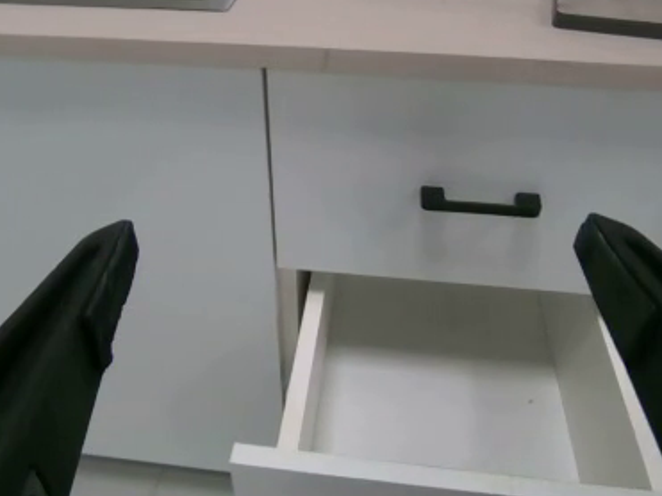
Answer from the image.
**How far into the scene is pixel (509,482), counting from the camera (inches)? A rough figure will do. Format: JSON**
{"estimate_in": 17}

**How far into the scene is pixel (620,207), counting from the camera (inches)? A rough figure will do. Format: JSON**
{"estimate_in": 20}

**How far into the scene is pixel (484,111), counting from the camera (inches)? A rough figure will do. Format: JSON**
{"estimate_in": 19}

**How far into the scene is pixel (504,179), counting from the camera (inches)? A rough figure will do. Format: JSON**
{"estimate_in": 20}

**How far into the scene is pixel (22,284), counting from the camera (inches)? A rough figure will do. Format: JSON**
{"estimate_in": 26}

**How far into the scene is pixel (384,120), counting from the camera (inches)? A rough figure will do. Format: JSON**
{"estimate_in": 19}

